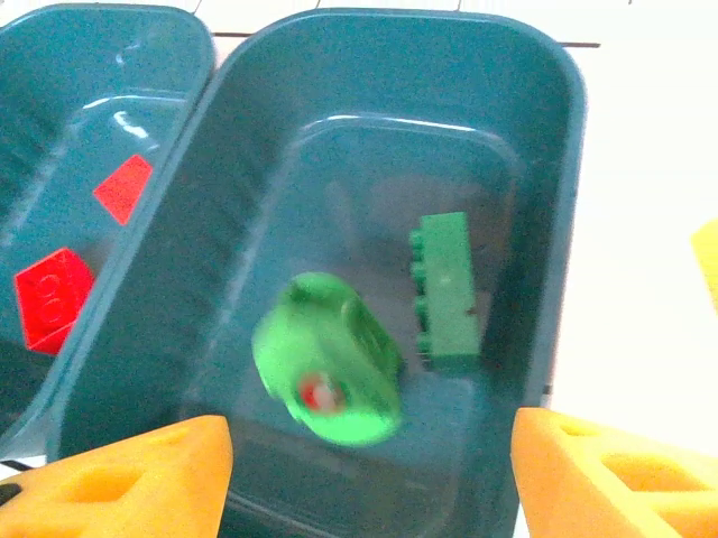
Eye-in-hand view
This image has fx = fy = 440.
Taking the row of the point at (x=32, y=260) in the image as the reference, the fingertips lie below it.
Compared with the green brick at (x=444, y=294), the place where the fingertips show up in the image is lower.
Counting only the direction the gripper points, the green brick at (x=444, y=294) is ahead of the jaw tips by 91 mm.
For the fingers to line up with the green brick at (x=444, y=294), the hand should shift 33 mm to the right.
